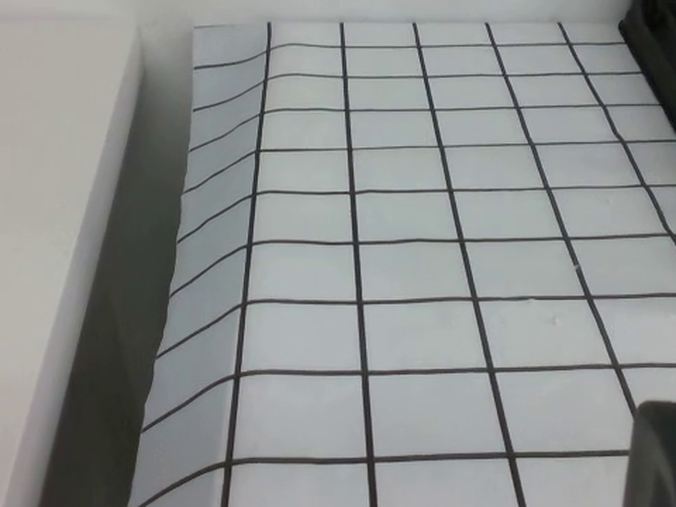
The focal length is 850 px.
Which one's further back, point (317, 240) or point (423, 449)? point (317, 240)
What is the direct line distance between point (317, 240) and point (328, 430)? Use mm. 121 mm
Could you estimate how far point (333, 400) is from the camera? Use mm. 358 mm
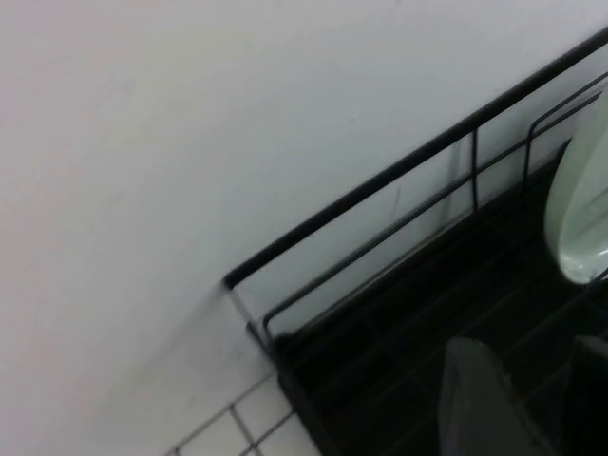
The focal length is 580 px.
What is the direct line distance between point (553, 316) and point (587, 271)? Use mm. 40 mm
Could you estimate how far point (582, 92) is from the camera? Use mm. 449 mm
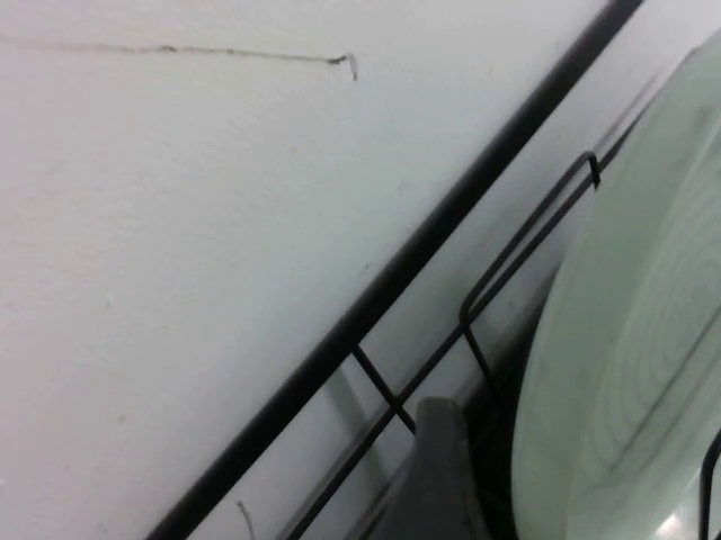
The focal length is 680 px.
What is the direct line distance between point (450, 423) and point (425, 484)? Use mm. 17 mm
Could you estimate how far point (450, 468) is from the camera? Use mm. 89 mm
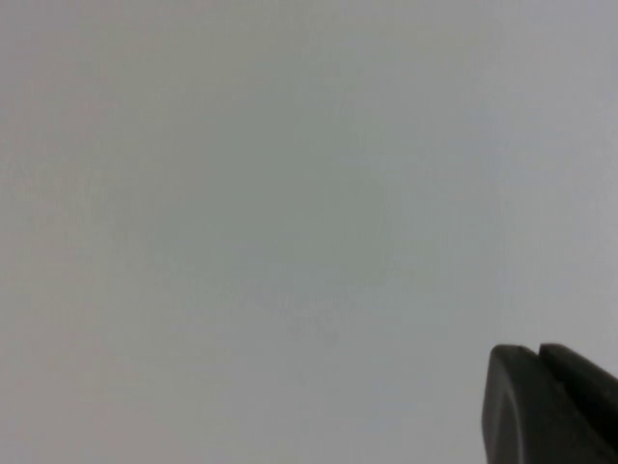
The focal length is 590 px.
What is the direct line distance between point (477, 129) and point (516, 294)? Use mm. 95 mm
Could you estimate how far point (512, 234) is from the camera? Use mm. 330 mm
